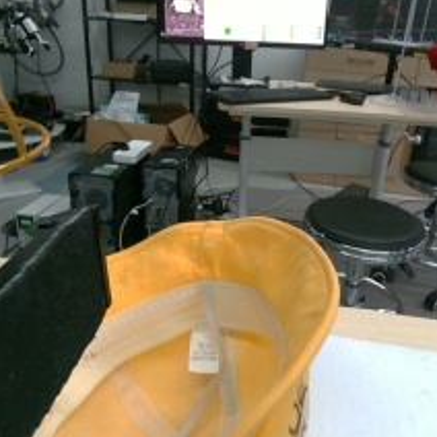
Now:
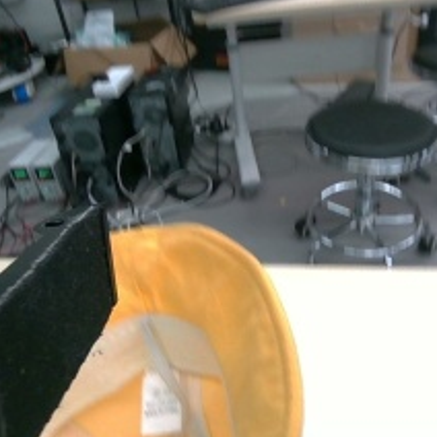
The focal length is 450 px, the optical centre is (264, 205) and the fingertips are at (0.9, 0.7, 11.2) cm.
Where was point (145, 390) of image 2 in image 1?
[192, 342]
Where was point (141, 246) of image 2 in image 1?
[208, 231]
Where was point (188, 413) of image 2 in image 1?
[224, 362]
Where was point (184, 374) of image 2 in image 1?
[224, 333]
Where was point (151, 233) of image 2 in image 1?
[217, 223]
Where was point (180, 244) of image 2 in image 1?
[243, 228]
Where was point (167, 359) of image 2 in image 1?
[216, 317]
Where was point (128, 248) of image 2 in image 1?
[197, 232]
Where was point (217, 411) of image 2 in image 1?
[247, 362]
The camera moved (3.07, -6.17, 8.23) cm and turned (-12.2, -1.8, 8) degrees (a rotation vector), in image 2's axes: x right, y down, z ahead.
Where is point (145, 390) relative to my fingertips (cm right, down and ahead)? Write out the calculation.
In image 1: (192, 342)
Lens distortion: small
Corrected for the turn = (192, 342) rotated by (12.2, 1.8, -8) degrees = (221, 249)
Disparity in y = 249 - 390 = -141 px
Pixels from centre = 249 - 205 = 44 px
Depth = (focal length * move down - pixels from centre * move ahead) / disparity = (450 * (-6.17) - 44 * 8.23) / (-141) = (-2776.5 - 362.12) / (-141) = -3138.62 / (-141) = 22.3 cm
Right of the camera = (x - centre x) * depth / focal length = (145 - 264) * 22.3 / 450 = -5.9 cm
Down from the camera = (y - centre y) * depth / focal length = (390 - 205) * 22.3 / 450 = 9.2 cm
From the fingertips = (right, down, depth) - fingertips = (-5.9, 9.2, 22.3) - (0.9, 0.7, 11.2) = (-6.8, 8.5, 11.1) cm
Between the fingers? no
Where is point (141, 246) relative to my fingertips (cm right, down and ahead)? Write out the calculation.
In image 1: (208, 231)
Lens distortion: small
Corrected for the turn = (208, 231) rotated by (12.2, 1.8, -8) degrees = (219, 142)
Disparity in y = 142 - 246 = -104 px
Pixels from centre = 142 - 205 = -63 px
Depth = (focal length * move down - pixels from centre * move ahead) / disparity = (450 * (-6.17) - (-63) * 8.23) / (-104) = (-2776.5 - (-518.49)) / (-104) = -2258.01 / (-104) = 21.7 cm
Right of the camera = (x - centre x) * depth / focal length = (141 - 264) * 21.7 / 450 = -5.9 cm
Down from the camera = (y - centre y) * depth / focal length = (246 - 205) * 21.7 / 450 = 2.0 cm
From the fingertips = (right, down, depth) - fingertips = (-5.9, 2.0, 21.7) - (0.9, 0.7, 11.2) = (-6.8, 1.3, 10.5) cm
Between the fingers? no
